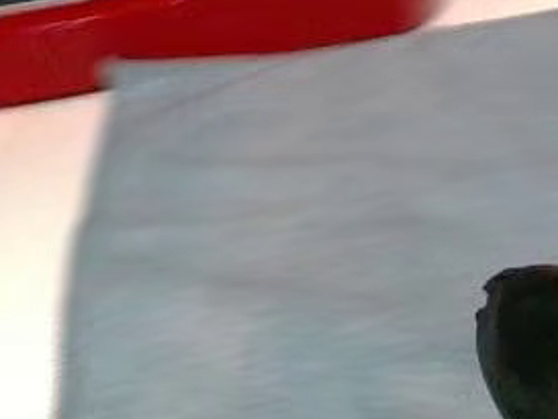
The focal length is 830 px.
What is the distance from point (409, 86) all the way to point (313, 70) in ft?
0.156

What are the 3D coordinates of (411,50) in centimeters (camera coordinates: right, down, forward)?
(5.4, -6.6, 35.5)

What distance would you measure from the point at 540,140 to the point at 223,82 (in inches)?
5.45

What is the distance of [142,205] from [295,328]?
0.086m

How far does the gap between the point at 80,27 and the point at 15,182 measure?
9.4cm

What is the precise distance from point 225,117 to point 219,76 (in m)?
0.045

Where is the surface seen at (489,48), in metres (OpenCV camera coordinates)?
(0.082, -0.064, 0.344)

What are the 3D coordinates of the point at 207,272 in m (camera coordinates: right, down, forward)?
(-0.019, 0.017, 0.217)

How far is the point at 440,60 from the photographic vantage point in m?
0.340

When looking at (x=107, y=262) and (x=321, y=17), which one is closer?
(x=107, y=262)

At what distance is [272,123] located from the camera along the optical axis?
0.304 meters

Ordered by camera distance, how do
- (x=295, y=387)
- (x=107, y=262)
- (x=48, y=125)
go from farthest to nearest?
(x=48, y=125) → (x=107, y=262) → (x=295, y=387)

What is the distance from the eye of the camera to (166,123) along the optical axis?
1.046ft

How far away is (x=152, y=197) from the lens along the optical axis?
0.264m

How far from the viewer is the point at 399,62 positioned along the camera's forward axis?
0.345 metres

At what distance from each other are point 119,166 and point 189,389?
131 millimetres

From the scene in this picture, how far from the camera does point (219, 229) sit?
238 millimetres

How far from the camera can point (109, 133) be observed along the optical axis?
0.319 m

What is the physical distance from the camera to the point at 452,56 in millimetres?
341

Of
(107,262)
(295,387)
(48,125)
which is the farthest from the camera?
(48,125)

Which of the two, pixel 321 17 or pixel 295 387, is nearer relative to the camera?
pixel 295 387

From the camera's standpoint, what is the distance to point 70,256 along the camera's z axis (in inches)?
9.26
